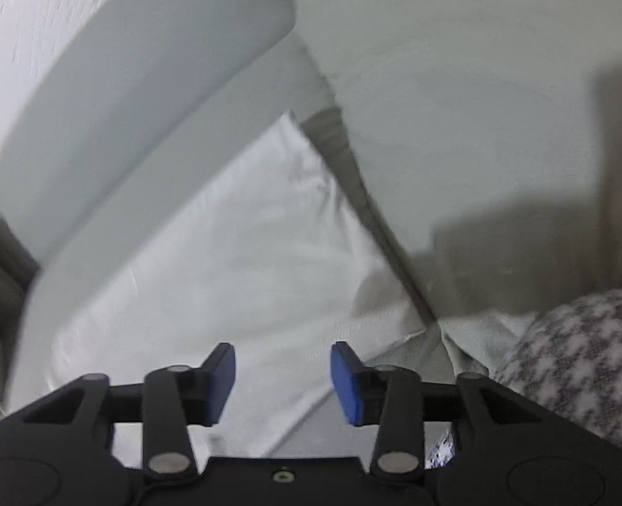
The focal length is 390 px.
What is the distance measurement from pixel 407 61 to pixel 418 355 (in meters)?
0.206

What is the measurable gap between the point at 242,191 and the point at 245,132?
9.9 centimetres

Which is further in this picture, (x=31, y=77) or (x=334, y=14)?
(x=31, y=77)

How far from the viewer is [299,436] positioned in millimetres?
205

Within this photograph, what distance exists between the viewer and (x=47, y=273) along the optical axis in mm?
704

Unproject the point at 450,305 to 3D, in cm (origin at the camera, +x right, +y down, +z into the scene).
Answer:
(7.7, 2.9, 20.5)

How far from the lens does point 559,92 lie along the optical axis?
158mm

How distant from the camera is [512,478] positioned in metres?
0.049

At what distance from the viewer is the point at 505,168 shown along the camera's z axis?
182mm

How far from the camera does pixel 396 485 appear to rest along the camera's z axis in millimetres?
52

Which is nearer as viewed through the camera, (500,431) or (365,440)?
(500,431)

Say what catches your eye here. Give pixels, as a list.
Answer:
- houndstooth fabric (618, 369)

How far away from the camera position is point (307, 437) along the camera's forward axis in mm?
203

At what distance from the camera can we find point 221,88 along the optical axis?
528 millimetres

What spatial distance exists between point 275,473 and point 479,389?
54 mm

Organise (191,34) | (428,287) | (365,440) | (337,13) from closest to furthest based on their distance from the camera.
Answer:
(365,440) < (428,287) < (337,13) < (191,34)

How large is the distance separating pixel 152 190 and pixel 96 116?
0.227 m

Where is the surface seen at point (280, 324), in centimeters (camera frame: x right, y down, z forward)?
(-2.0, 4.6, 25.0)
